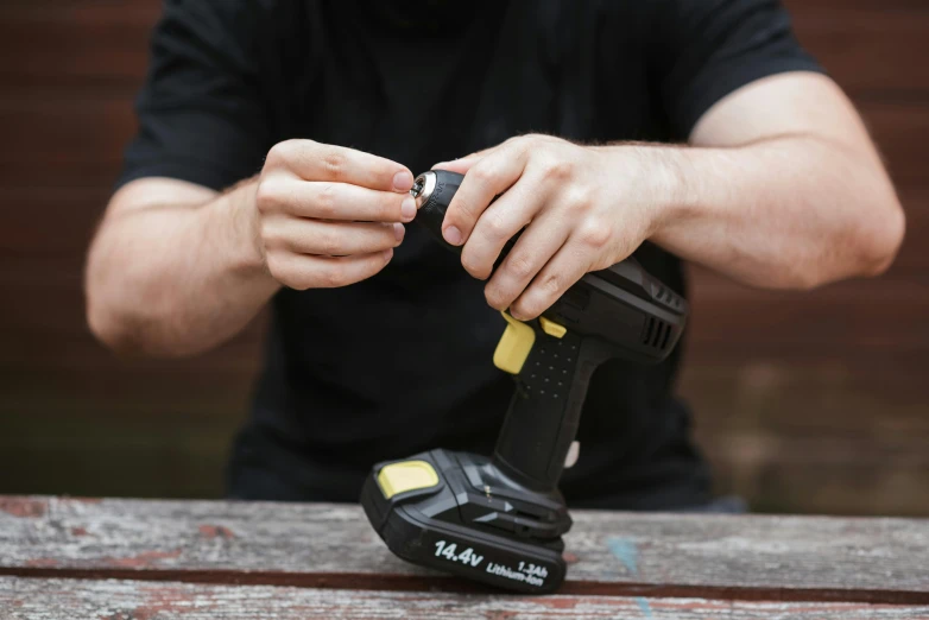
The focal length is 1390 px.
| straight-line distance pixel (264,87) to the cordless drill at (532,437) | 36.0 centimeters |
| farther of the drill battery pack at (468,520) and pixel (174,326) | Pixel (174,326) |
| the cordless drill at (532,437) z distance from camera | 74.5 centimeters |
| 3D distance between the drill battery pack at (468,520) and pixel (485,514) | 1.0 centimeters |
| foreground pick, pixel (264,87) vs pixel (485,514) | Pixel (485,514) |
| distance from pixel (174,326) to pixel (564,203) | 30.3 centimeters |
| depth at pixel (564,203) | 69.9 centimeters |
